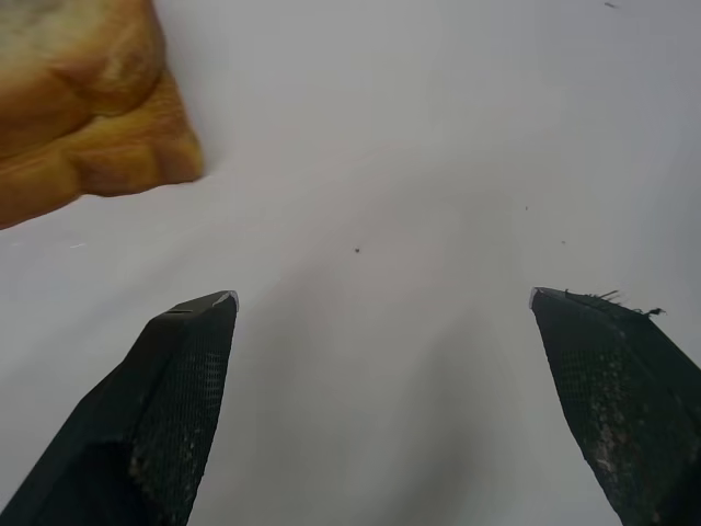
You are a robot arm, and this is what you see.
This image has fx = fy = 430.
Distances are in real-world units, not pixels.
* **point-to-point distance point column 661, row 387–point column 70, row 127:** 17.8 cm
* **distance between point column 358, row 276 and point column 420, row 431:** 5.8 cm
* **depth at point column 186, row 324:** 7.5 cm
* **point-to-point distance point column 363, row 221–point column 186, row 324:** 10.8 cm
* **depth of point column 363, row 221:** 17.4 cm
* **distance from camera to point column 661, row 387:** 6.2 cm
